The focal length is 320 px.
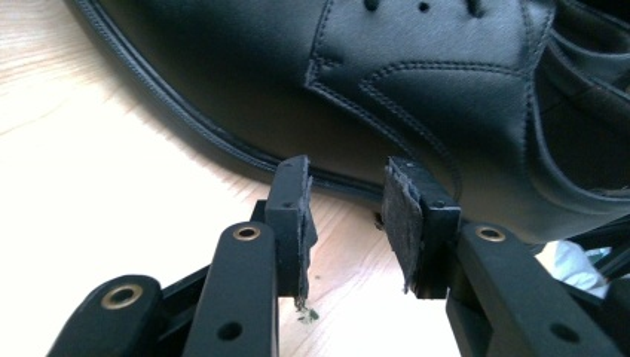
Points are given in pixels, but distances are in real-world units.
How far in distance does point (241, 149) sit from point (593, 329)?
12.5 cm

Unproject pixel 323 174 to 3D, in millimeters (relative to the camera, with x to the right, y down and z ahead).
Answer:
(4, -2, 147)

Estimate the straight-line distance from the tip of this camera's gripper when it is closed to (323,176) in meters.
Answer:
0.037

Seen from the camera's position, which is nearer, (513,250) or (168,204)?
(513,250)

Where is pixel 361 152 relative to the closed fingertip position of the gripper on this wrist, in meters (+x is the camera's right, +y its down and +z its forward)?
(0.009, -0.013, 0.020)

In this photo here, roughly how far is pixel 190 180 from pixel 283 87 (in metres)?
0.057

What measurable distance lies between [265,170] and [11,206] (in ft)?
0.295

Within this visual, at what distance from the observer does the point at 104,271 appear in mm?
115

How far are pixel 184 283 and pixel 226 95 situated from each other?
8.2 cm

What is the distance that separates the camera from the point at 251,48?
0.383 feet

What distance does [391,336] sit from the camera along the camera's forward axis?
0.499 feet

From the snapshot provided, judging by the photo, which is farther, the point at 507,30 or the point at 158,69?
the point at 158,69

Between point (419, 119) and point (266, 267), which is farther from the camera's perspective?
point (419, 119)

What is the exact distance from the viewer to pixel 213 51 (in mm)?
120

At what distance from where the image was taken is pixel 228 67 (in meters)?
0.121

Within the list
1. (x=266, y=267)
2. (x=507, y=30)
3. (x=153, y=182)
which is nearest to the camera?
(x=266, y=267)

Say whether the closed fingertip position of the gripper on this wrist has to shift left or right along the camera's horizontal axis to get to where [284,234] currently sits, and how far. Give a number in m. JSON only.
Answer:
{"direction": "left", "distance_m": 0.017}

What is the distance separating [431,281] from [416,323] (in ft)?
0.304

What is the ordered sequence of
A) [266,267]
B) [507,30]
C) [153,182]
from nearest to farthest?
[266,267] → [507,30] → [153,182]

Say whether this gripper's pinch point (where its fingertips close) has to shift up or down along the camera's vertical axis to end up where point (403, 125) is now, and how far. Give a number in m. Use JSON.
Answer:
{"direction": "up", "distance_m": 0.022}

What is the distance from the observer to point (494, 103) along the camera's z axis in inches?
4.57

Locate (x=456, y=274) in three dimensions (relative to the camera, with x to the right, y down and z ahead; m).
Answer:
(0.033, 0.023, 0.076)

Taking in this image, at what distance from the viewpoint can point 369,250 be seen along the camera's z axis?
0.164 meters

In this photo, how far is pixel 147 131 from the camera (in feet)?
0.456

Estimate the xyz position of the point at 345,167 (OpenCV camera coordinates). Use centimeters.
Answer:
(1.3, -0.5, 13.9)

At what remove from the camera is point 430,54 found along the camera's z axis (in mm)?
113
